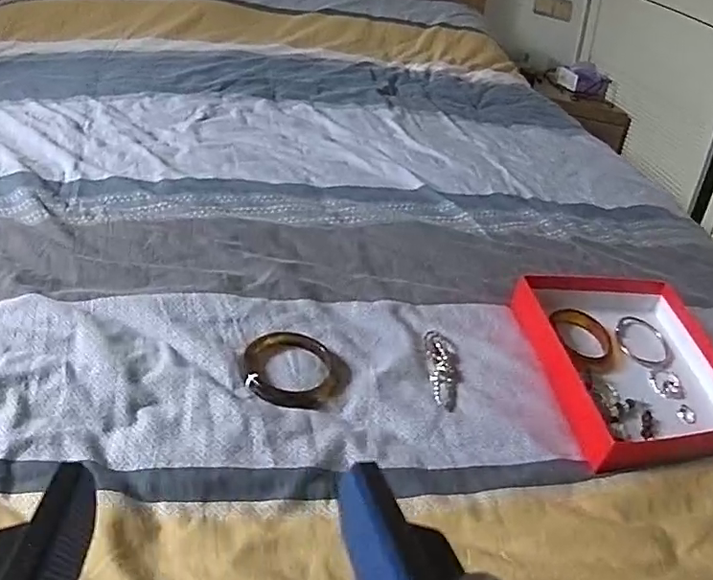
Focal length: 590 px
Measure how far point (270, 100) and the red box at (554, 361) are from each other. Give it in inches. -> 27.8
Range to point (173, 398), in inches? -> 15.8
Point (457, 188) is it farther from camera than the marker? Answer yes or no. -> Marker not visible
